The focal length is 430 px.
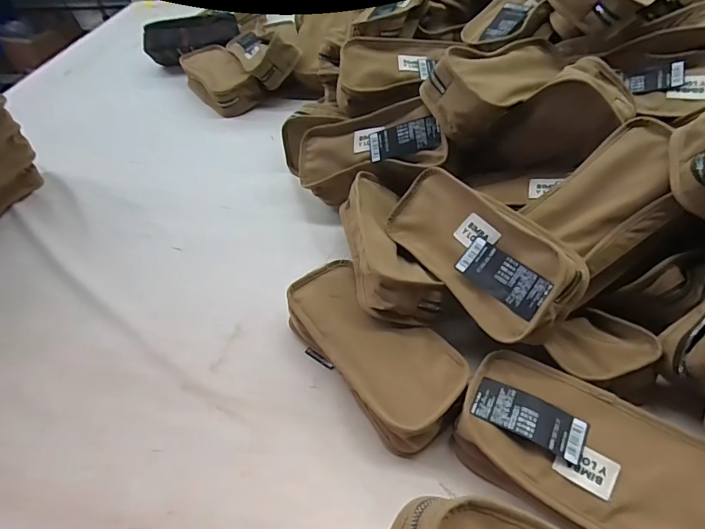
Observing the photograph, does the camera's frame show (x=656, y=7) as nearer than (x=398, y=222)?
No

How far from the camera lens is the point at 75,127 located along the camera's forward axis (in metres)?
0.785

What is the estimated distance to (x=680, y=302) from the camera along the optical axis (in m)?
0.374

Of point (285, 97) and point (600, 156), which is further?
point (285, 97)

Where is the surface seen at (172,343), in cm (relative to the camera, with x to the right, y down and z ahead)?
(-19.0, 8.4, 45.8)

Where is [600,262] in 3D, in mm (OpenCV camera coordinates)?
(216, -1, 381)

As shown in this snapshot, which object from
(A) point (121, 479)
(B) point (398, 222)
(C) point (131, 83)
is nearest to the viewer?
(A) point (121, 479)

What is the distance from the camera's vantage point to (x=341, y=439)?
377mm

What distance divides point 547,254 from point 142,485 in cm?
37.8

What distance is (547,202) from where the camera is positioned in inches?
16.06

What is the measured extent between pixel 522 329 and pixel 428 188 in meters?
0.172

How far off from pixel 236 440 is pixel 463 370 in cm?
20.8

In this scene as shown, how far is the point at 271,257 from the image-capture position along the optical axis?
53.5 cm

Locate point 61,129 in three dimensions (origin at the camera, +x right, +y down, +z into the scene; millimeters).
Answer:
(-520, -241, 774)

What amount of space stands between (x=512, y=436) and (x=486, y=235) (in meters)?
0.166

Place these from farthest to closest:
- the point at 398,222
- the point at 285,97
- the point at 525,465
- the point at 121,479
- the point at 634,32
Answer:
the point at 285,97 → the point at 634,32 → the point at 398,222 → the point at 121,479 → the point at 525,465

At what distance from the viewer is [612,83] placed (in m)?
0.423

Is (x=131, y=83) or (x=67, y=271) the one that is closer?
(x=67, y=271)

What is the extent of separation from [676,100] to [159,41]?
0.857 m

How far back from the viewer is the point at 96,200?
616 millimetres

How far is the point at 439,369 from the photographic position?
0.366 meters

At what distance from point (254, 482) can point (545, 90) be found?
445mm

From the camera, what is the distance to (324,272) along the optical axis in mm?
447
